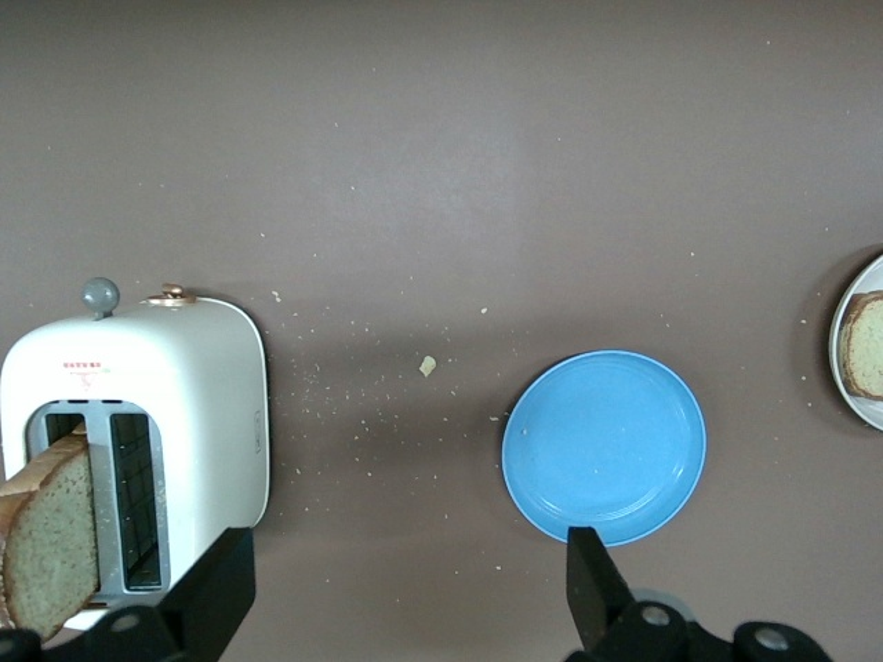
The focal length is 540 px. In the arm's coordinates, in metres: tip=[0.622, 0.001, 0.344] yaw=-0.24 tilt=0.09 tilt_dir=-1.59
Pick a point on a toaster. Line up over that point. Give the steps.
Toaster: at (207, 400)
Spot straight below the gripper: (427, 336)
Error right in the picture ≈ -0.153 m
Error up in the picture ≈ -0.017 m
Picture right, in the arm's axes = (cos(yaw), sin(yaw)) = (cos(-0.24), sin(-0.24)) = (0.971, -0.238)
Picture up, in the arm's axes = (-sin(yaw), cos(yaw)) = (0.238, 0.971)
Move = error right × picture right + error up × picture up = -0.153 × (0.971, -0.238) + (-0.017) × (0.238, 0.971) = (-0.153, 0.020) m
Goal = tip + move = (0.622, 0.001) + (-0.153, 0.020) = (0.469, 0.021) m
Distance to move = √((-0.153)² + 0.020²) = 0.154 m
Lined up before moving (within 0.02 m)? 0.154 ≥ 0.02, so no
